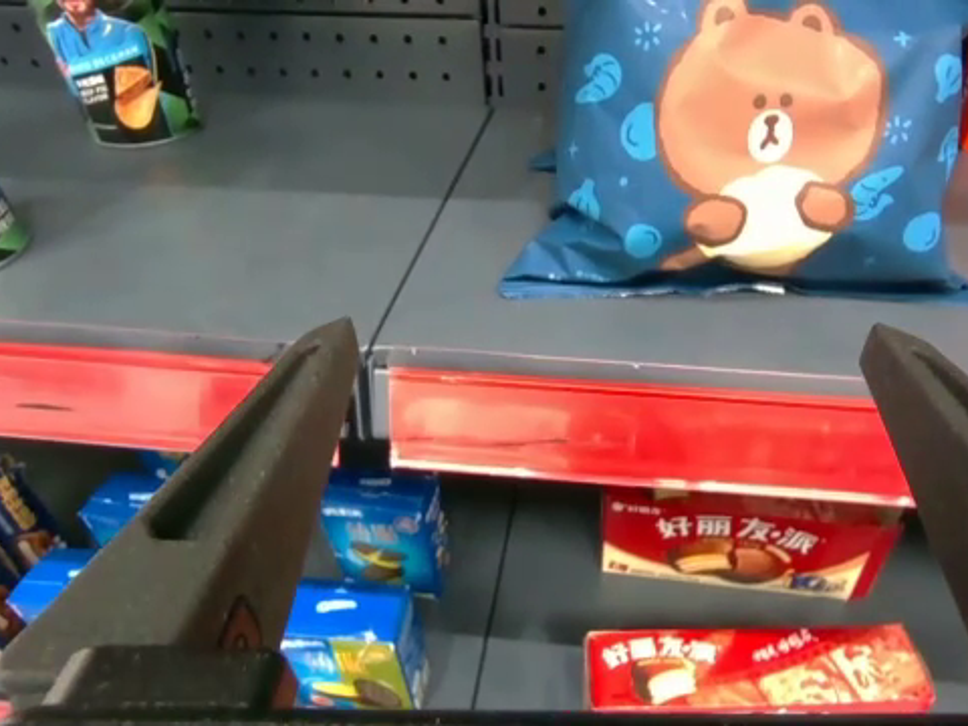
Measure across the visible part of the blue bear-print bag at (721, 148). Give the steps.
Real size ~ 16.4 cm
Opposite edges: (554, 147), (956, 151)
Size in the image = sqrt((956 - 554)**2 + (151 - 147)**2) = 402 px
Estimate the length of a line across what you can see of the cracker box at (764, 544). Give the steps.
Real size ~ 26.5 cm
Opposite edges: (604, 530), (886, 555)
Size in the image = sqrt((886 - 604)**2 + (555 - 530)**2) = 283 px
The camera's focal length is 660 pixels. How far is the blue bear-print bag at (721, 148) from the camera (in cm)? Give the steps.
Distance = focal length * real size / size in the image = 660 * 16.4 / 402 = 26.9 cm
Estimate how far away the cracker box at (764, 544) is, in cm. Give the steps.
Distance = focal length * real size / size in the image = 660 * 26.5 / 283 = 61.8 cm
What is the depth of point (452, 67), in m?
0.49
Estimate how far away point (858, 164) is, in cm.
25.4
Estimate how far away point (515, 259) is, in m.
0.30
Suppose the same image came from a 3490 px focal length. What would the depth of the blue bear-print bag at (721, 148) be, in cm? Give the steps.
Distance = focal length * real size / size in the image = 3490 * 16.4 / 402 = 142.4 cm
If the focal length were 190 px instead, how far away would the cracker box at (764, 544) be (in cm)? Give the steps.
Distance = focal length * real size / size in the image = 190 * 26.5 / 283 = 17.8 cm
